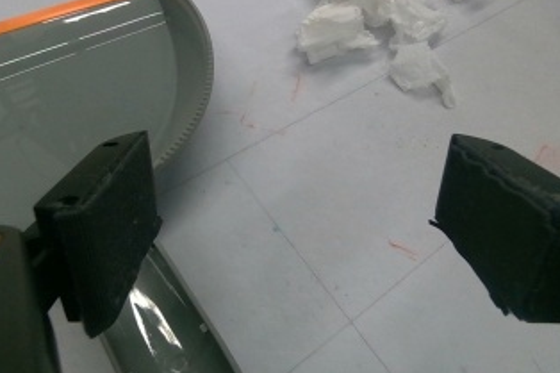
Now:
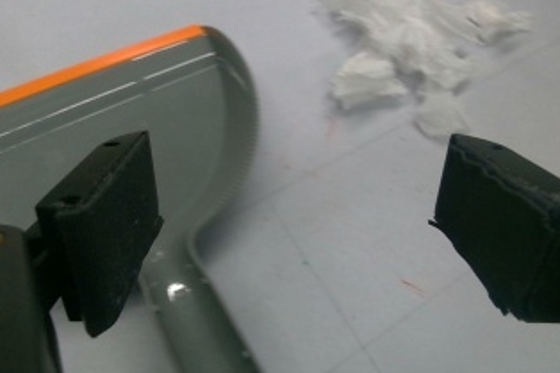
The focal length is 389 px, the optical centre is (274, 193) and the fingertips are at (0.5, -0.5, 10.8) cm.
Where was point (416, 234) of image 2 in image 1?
[400, 192]
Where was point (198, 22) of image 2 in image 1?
out of view
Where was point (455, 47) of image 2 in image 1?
out of view
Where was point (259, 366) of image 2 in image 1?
[226, 353]
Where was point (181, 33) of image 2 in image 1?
out of view
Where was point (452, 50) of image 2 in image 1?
[422, 2]
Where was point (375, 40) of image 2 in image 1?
out of view
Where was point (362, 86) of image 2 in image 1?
[330, 34]
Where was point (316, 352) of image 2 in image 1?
[295, 331]
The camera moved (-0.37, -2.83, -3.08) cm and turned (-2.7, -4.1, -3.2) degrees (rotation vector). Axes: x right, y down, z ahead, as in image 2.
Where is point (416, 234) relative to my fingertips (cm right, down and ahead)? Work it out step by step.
Same point in image 1: (400, 192)
Lens distortion: small
Corrected for the turn = (400, 192) rotated by (2.7, 4.1, 3.2) degrees = (432, 181)
Disparity in y = 181 - 234 = -53 px
Pixels from centre = 181 - 193 = -12 px
Depth = (focal length * move down - pixels from centre * move ahead) / disparity = (389 * (-2.83) - (-12) * (-3.08)) / (-53) = (-1100.87 - 36.96) / (-53) = -1137.83 / (-53) = 21.5 cm
Right of the camera = (x - centre x) * depth / focal length = (416 - 274) * 21.5 / 389 = 7.8 cm
Down from the camera = (y - centre y) * depth / focal length = (234 - 193) * 21.5 / 389 = 2.3 cm
Offset = (right, down, depth) - fingertips = (7.8, 2.3, 21.5) - (0.5, -0.5, 10.8) = (7.3, 2.8, 10.7) cm
Would closing now pinch that exact spot? no
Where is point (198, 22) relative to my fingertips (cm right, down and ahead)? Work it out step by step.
Same point in image 1: out of view, so can't triangulate
Depth by eye: about 26.6 cm
Right of the camera = (x - centre x) * depth / focal length = (198 - 274) * 26.6 / 389 = -5.2 cm
Down from the camera = (y - centre y) * depth / focal length = (22 - 193) * 26.6 / 389 = -11.7 cm
Offset = (right, down, depth) - fingertips = (-5.2, -11.7, 26.6) - (0.5, -0.5, 10.8) = (-5.7, -11.2, 15.8) cm
Would closing now pinch that exact spot? no
